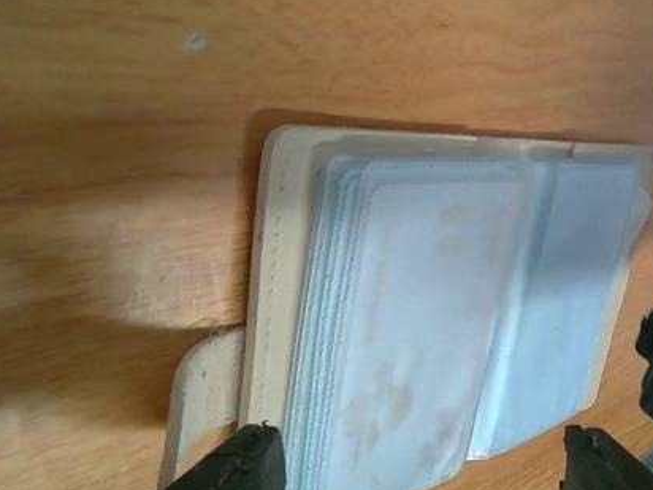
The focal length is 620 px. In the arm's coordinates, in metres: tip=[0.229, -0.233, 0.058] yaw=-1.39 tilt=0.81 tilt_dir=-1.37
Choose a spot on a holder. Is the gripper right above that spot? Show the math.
Holder: at (408, 322)
Going straight down, the gripper lands at: (254, 337)
Offset right in the picture ≈ 0.036 m
Offset up in the picture ≈ -0.009 m, ignoring height (the point only appears above the landing spot because of the viewpoint)
Picture right, in the arm's axes = (cos(yaw), sin(yaw)) = (cos(-1.39), sin(-1.39)) = (0.180, -0.984)
Picture up, in the arm's axes = (-sin(yaw), cos(yaw)) = (0.984, 0.180)
Move = offset right × picture right + offset up × picture up = 0.036 × (0.180, -0.984) + (-0.009) × (0.984, 0.180) = (-0.002, -0.037) m
New position = tip + move = (0.229, -0.233) + (-0.002, -0.037) = (0.227, -0.270) m
Distance to move = √((-0.002)² + (-0.037)²) = 0.037 m
Lined up (within 0.02 m)? 0.037 ≥ 0.02, so no
